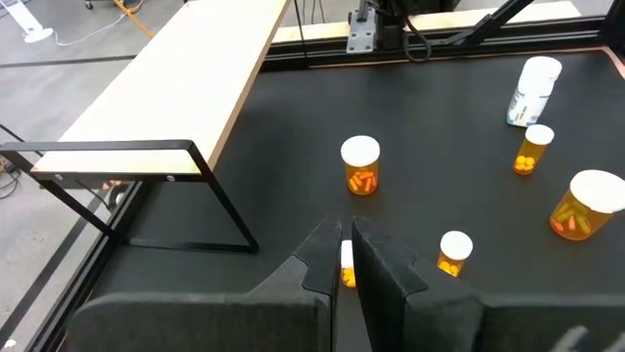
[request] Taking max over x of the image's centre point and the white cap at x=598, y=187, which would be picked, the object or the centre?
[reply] the object
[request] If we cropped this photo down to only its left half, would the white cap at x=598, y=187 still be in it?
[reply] no
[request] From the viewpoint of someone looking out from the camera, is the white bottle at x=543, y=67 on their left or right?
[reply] right
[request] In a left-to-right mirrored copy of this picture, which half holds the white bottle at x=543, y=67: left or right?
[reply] left
